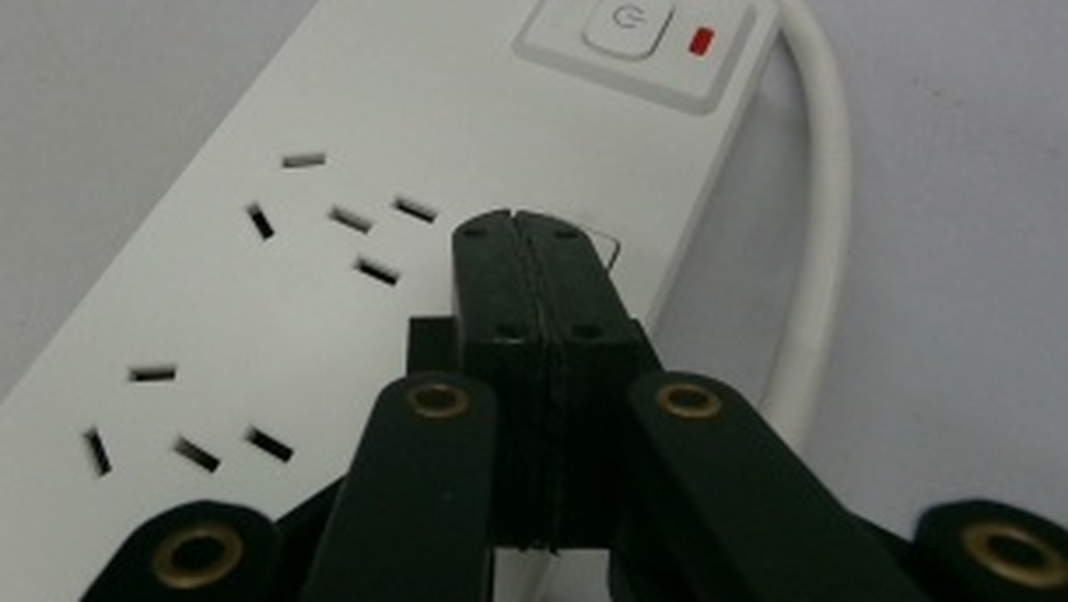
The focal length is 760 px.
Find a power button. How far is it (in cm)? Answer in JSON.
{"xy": [621, 33], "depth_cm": 14.0}
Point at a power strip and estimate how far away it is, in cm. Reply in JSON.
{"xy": [516, 71], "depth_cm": 14.2}
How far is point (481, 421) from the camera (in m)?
0.07
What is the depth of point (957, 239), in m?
0.14
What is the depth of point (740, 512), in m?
0.06
